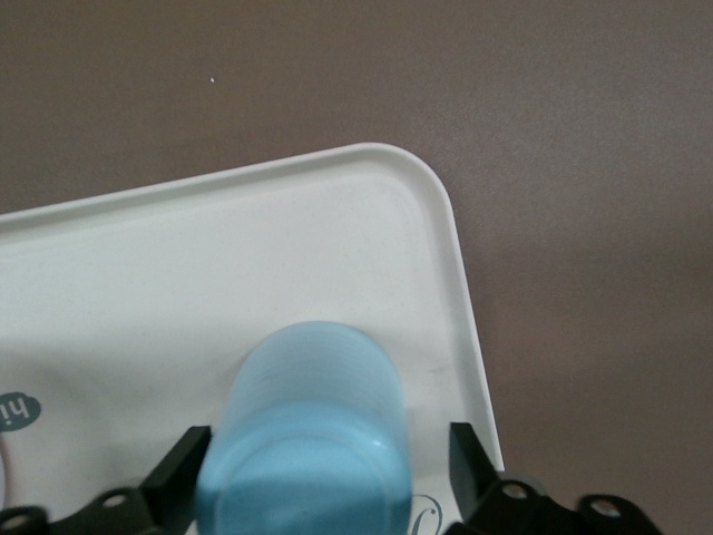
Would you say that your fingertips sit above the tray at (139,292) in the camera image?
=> no
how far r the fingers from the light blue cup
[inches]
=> 2.2
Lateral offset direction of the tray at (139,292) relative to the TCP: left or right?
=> left
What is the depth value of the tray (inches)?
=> 7.2
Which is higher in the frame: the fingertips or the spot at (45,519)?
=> the fingertips
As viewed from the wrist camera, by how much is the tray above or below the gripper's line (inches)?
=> up: 2.0
